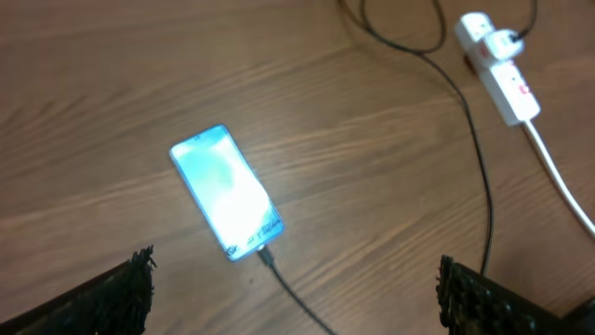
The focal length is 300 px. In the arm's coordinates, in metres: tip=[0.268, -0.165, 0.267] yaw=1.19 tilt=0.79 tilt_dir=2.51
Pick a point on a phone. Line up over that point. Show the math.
Phone: at (228, 192)
Spot straight below the gripper: (239, 264)
Error right in the image ≈ -0.019 m
Error up in the image ≈ 0.084 m
Image right, in the arm's axes = (cos(yaw), sin(yaw)) = (cos(1.19), sin(1.19)) = (0.372, 0.928)
Image up, in the arm's axes = (-sin(yaw), cos(yaw)) = (-0.928, 0.372)
Move = error right × image right + error up × image up = -0.019 × (0.372, 0.928) + 0.084 × (-0.928, 0.372) = (-0.085, 0.014) m
Target = tip + move = (0.268, -0.165) + (-0.085, 0.014) = (0.183, -0.151) m
Distance to move = √((-0.085)² + 0.014²) = 0.086 m
Lined up to begin with (within 0.02 m)? 0.086 ≥ 0.02, so no
